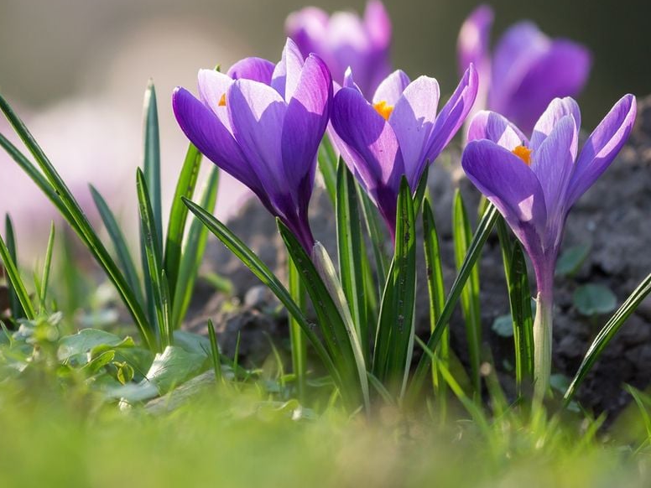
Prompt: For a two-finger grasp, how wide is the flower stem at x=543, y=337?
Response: 0.5 cm

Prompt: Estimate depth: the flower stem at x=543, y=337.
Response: 38.7 cm

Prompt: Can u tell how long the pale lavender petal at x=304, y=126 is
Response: 3.9 cm

